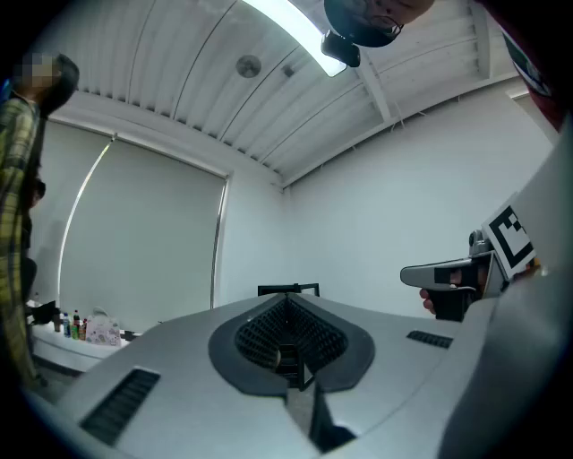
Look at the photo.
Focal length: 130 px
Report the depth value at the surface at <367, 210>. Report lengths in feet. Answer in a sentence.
Measured from the camera, the surface at <367, 210> is 5.0 feet away.
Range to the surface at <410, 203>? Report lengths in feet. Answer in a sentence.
In camera coordinates, the surface at <410, 203> has a depth of 3.9 feet.
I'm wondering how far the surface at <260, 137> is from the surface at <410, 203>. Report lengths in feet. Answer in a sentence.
The surface at <410, 203> and the surface at <260, 137> sit about 7.1 feet from each other.
